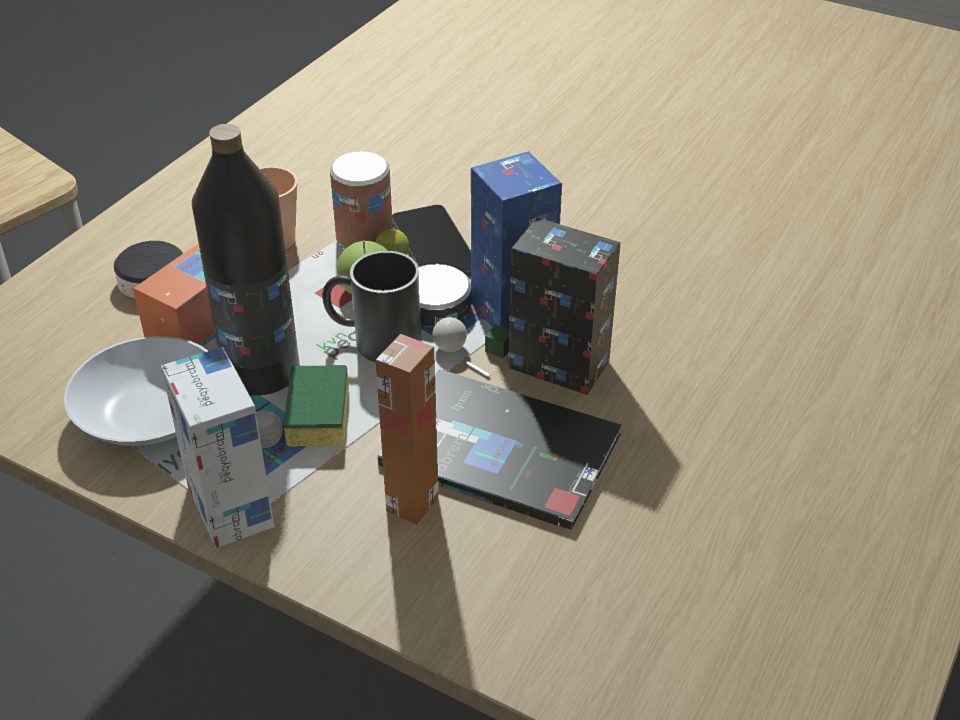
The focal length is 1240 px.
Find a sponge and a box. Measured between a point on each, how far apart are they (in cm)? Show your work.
Sponge: at (316, 405), depth: about 132.5 cm
Box: at (562, 304), depth: about 132.3 cm
Offset in the image plane: about 28.3 cm
Depth offset = 132.5 - 132.3 = 0.2 cm
Total distance = sqrt(offset in the image plane^2 + depth offset^2) = sqrt(28.3^2 + 0.2^2) = 28.3 cm
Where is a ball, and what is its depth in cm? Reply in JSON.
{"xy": [449, 334], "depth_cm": 141.4}
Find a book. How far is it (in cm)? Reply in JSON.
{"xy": [518, 449], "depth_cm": 130.5}
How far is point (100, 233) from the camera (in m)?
1.617
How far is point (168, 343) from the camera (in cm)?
140.0
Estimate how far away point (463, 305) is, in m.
1.468
